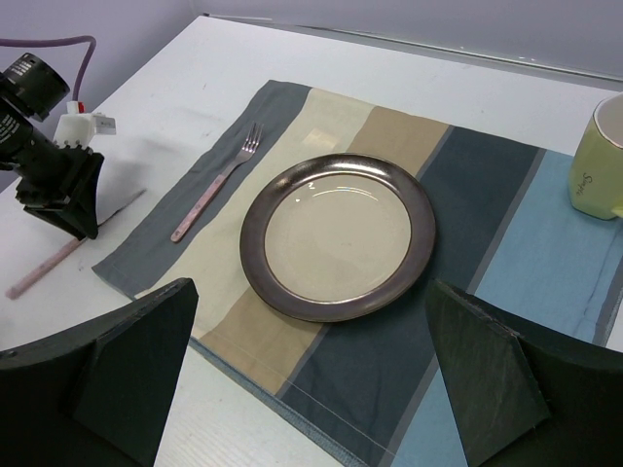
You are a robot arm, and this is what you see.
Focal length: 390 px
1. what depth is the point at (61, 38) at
0.687m or so.
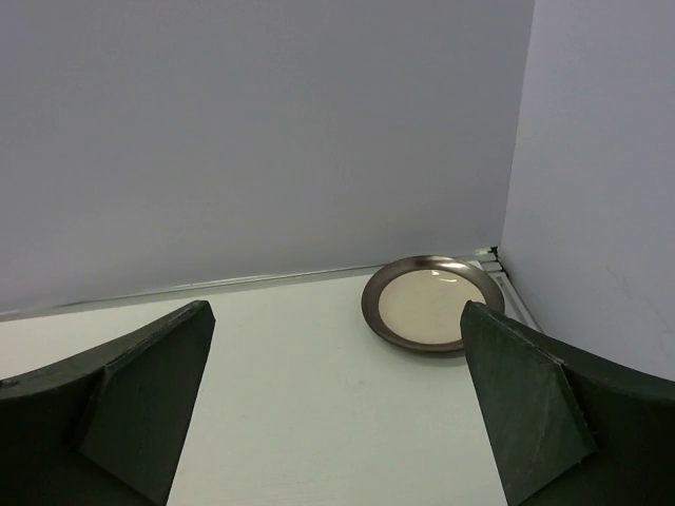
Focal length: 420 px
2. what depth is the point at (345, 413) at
0.548m or so.
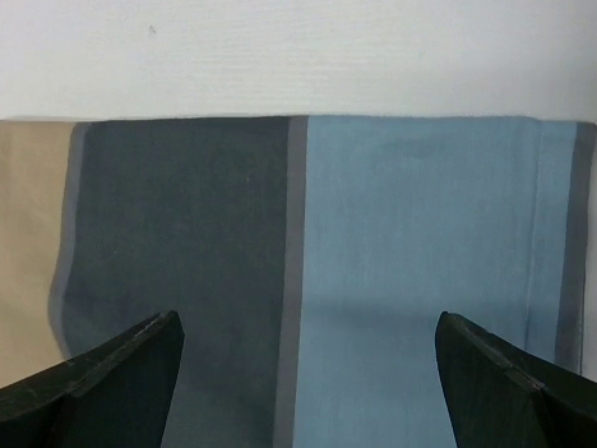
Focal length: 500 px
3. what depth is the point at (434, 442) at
0.202m or so.
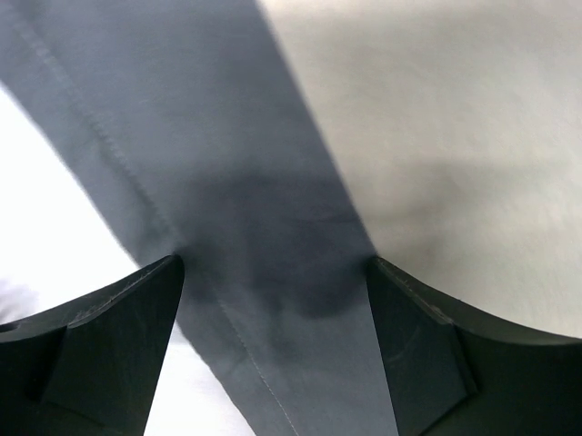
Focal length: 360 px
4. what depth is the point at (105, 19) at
0.118m or so.
